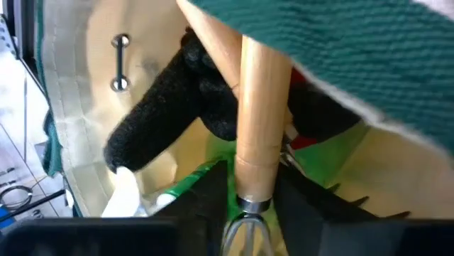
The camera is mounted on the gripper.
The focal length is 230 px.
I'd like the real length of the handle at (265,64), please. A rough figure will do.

~58 mm

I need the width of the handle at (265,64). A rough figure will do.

~17 mm

